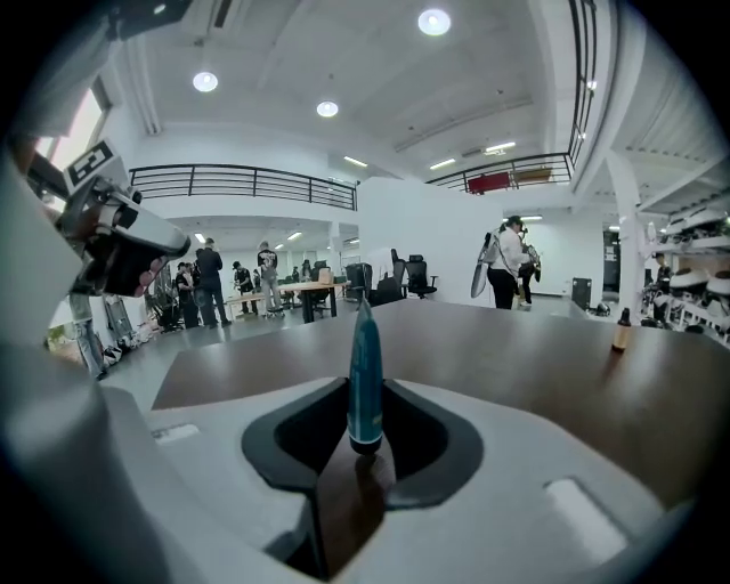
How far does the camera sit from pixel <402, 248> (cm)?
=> 406.6 centimeters
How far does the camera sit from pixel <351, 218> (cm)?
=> 500.6 centimeters
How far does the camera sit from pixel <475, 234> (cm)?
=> 290.4 centimeters
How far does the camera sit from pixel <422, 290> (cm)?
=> 341.8 centimeters
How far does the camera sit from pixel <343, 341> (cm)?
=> 33.6 centimeters
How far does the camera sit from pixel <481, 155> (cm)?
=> 508.6 centimeters
